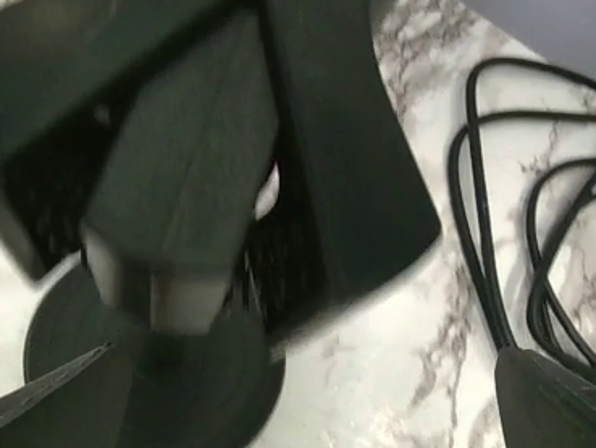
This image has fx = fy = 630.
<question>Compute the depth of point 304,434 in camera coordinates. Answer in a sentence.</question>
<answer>The camera is separated from point 304,434 by 11.3 in.</answer>
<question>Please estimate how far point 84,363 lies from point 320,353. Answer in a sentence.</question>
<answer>The estimated distance from point 320,353 to point 84,363 is 7.4 in.</answer>
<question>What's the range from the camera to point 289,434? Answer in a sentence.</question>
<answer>Seen from the camera, point 289,434 lies at a depth of 11.2 in.</answer>
